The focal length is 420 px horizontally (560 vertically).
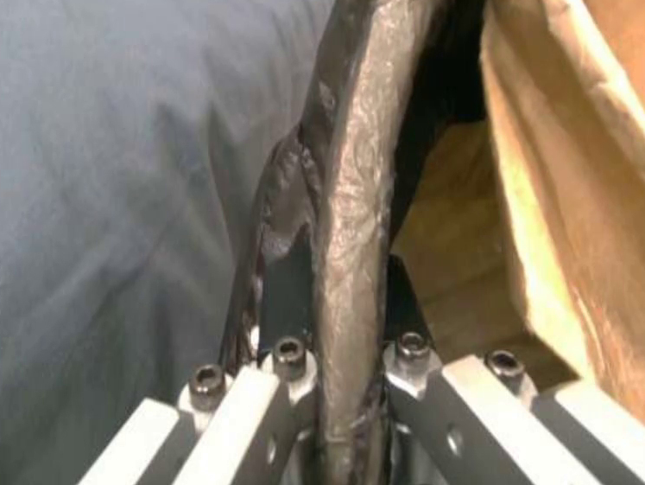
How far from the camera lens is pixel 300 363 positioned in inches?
3.94

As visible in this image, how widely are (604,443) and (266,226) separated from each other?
3.74 inches

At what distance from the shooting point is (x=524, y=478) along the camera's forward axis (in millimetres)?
71

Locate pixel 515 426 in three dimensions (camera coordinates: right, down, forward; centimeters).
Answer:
(3.4, 2.5, 7.8)

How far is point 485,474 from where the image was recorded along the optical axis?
8.0 cm

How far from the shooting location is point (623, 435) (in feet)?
0.256

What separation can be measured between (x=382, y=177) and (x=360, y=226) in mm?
10

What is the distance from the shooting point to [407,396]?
0.098 metres

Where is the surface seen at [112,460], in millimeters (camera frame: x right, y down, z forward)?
(-39, 30, 76)

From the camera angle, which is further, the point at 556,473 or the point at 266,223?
the point at 266,223

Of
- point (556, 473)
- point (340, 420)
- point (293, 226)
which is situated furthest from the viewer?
point (293, 226)

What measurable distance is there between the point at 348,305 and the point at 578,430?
0.048m

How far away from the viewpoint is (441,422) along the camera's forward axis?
0.090 meters

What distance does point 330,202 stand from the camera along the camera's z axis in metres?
0.104

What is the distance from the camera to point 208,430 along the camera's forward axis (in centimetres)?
8.0

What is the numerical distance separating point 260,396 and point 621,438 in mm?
65

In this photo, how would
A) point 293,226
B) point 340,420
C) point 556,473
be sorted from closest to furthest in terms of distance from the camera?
1. point 556,473
2. point 340,420
3. point 293,226

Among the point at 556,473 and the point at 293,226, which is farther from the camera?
the point at 293,226

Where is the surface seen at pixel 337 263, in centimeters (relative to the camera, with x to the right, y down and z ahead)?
(0.3, 0.4, 10.2)

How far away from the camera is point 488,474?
7.9cm

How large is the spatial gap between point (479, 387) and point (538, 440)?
0.013 metres

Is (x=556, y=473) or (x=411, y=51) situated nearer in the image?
(x=556, y=473)
